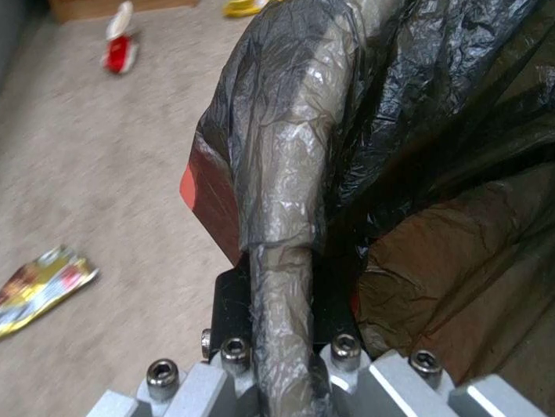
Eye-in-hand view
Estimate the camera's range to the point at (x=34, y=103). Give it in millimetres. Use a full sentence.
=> The point at (x=34, y=103) is at a depth of 816 millimetres.
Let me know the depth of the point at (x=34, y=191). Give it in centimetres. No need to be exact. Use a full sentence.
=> The point at (x=34, y=191) appears at a camera distance of 67 centimetres.
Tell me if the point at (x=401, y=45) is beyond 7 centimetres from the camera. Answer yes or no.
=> yes
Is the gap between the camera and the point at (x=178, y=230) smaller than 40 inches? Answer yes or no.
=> yes
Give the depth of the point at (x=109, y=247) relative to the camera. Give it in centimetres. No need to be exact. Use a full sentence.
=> Relative to the camera, the point at (x=109, y=247) sits at a depth of 60 centimetres.
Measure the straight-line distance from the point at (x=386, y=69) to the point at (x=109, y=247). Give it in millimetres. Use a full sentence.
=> The point at (x=109, y=247) lies at a distance from the point at (x=386, y=69) of about 561 millimetres.
